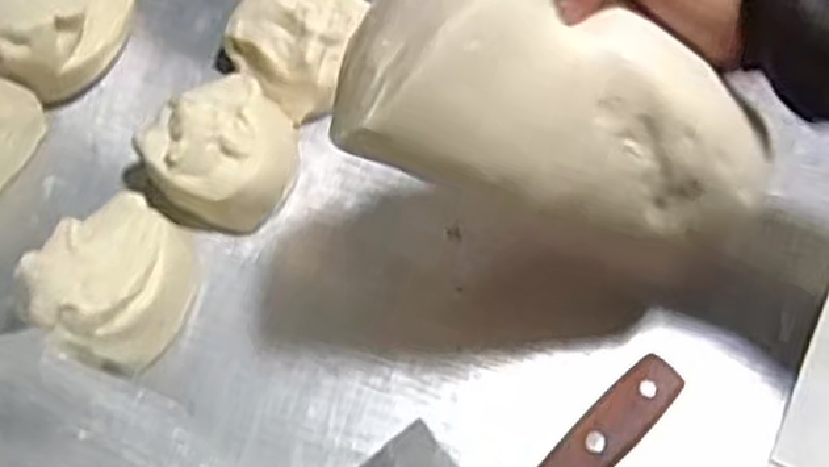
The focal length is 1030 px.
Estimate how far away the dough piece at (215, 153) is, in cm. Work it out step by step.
Opposite edges: (168, 100), (273, 216)
Actual span ≈ 9.1 cm
Span in the image = sqrt((273 - 168)^2 + (216 - 100)^2) = 156 px
Distance = focal length * actual span / span in the image = 1030 * 9.1 / 156 = 60.1 cm
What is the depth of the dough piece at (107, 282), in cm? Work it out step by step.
Opposite edges: (49, 236), (178, 337)
Actual span ≈ 8.9 cm
Span in the image = sqrt((178 - 49)^2 + (337 - 236)^2) = 164 px
Distance = focal length * actual span / span in the image = 1030 * 8.9 / 164 = 55.9 cm
